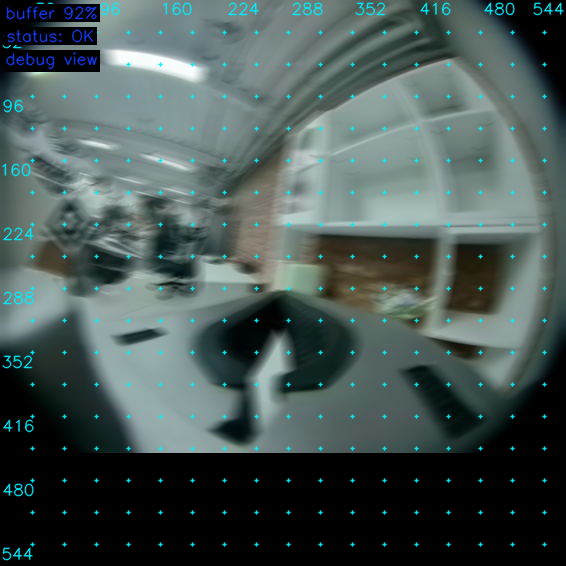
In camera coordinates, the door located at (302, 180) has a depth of 25 inches.
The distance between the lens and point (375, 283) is 21 inches.
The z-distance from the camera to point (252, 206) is 78 inches.
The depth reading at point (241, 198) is 100 inches.
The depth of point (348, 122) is 24 inches.
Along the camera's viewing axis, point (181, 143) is 93 inches out.
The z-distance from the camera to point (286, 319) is 4 inches.
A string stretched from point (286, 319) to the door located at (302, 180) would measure 25 inches.
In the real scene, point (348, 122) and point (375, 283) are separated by 34 inches, point to point.
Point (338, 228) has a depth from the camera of 20 inches.
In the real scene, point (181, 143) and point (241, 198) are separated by 78 inches, point to point.
